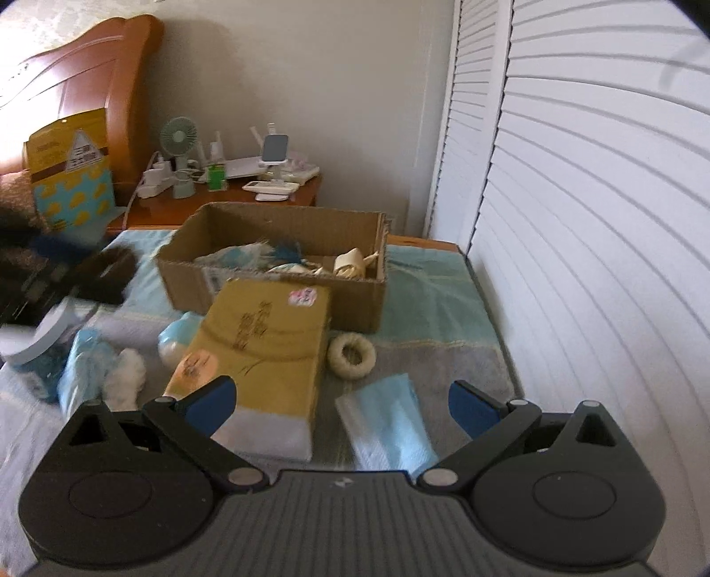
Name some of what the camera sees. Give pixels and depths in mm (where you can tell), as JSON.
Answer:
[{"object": "folded blue cloth", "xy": [391, 426], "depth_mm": 203}, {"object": "bed", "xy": [443, 310], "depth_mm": 343}, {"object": "open cardboard box", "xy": [275, 262]}, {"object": "cream scrunchie", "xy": [352, 355], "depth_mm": 292}, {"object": "flat yellow-brown carton", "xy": [262, 350], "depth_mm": 214}]

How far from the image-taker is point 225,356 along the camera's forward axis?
20.6 cm

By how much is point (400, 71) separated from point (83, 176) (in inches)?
35.96

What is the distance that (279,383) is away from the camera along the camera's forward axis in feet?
0.64

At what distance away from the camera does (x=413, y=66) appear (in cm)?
72.5

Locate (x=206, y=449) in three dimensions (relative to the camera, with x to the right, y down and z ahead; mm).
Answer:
(-30, 32, 63)

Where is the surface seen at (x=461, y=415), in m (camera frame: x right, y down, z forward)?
(0.046, 0.043, 0.118)

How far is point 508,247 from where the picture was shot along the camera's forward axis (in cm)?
33.5

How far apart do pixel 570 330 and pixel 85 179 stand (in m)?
1.03

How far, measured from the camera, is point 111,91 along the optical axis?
619mm

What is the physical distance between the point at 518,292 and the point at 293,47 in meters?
0.87

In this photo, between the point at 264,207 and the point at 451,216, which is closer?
the point at 264,207

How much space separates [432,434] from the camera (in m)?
0.23

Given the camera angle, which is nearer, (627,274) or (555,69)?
(627,274)

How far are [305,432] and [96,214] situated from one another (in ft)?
3.00

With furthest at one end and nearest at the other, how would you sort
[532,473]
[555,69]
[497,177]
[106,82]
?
[106,82] → [497,177] → [555,69] → [532,473]

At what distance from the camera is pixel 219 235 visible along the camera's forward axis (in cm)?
40.5

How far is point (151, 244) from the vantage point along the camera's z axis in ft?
1.46
